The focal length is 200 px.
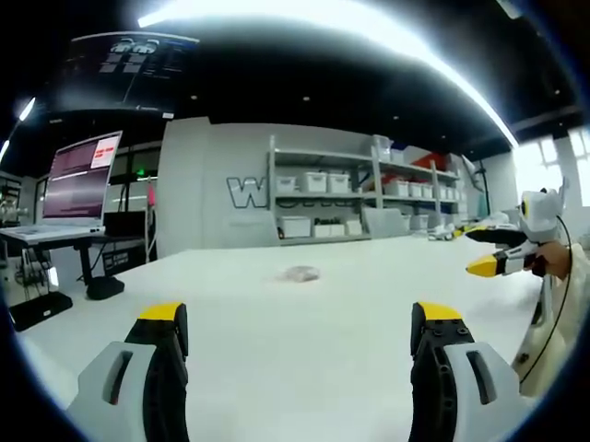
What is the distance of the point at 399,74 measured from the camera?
181.3cm

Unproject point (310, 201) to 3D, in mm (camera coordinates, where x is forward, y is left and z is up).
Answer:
(3112, -208, 323)

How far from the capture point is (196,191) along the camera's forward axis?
8.150 ft

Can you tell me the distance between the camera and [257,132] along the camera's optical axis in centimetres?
299.5

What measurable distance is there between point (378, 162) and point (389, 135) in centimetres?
135.6

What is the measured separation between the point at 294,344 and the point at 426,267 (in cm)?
44.7

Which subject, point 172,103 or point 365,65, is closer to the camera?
point 365,65

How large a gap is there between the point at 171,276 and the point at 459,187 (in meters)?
5.231

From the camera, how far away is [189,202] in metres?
2.440

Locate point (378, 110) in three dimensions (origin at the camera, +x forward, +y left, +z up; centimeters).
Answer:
(276.1, -138.9, 189.0)

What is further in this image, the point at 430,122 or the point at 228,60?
the point at 430,122

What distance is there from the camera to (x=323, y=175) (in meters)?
2.481

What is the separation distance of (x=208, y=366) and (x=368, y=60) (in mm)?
2781

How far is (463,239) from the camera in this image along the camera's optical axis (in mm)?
838

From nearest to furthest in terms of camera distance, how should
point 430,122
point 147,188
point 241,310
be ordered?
point 241,310 < point 147,188 < point 430,122

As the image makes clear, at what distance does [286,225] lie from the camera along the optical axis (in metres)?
2.608

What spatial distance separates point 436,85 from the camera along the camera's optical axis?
1.805 metres

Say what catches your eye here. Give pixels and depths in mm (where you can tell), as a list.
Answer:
- big white table (304, 350): 171 mm
- lit monitor (81, 180)
- grey wall (212, 184): 2723 mm
- ceiling light strip (369, 28)
